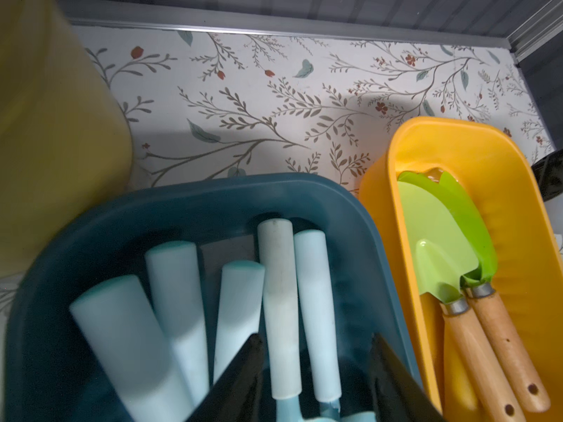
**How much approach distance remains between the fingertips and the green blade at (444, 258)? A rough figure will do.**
4 inches

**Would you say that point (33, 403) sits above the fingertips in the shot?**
No

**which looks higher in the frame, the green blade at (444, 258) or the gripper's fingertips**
The green blade at (444, 258)

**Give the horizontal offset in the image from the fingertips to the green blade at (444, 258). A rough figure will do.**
Right 4 inches

